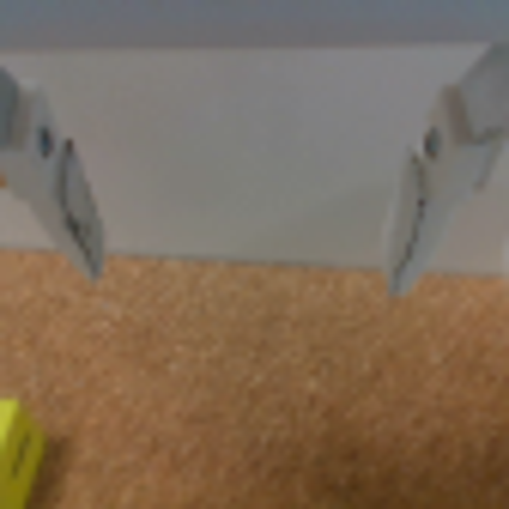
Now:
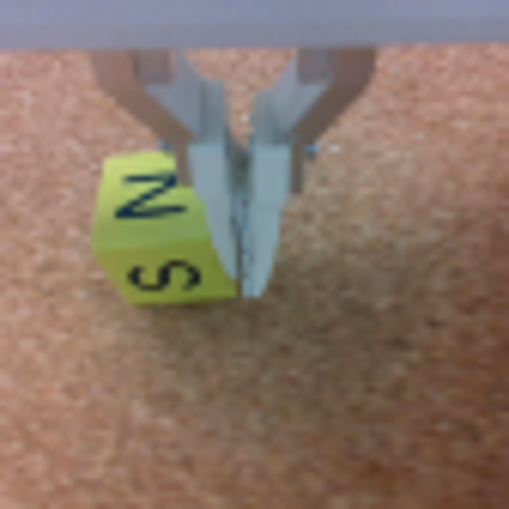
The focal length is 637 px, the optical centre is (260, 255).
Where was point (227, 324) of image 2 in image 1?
out of view
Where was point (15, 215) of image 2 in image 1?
out of view
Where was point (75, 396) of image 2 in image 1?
out of view
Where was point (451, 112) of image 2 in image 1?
[165, 357]
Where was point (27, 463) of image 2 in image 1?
out of view
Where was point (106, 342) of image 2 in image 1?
out of view
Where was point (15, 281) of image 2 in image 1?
out of view
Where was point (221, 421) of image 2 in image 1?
out of view
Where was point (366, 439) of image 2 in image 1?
out of view
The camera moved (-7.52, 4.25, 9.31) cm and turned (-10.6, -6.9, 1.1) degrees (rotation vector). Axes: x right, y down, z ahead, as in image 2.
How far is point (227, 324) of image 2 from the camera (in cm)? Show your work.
Same point in image 1: out of view, so can't triangulate
Depth by eye: about 19.3 cm
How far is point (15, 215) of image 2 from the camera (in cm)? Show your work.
Same point in image 1: out of view, so can't triangulate
Depth by eye: about 23.2 cm
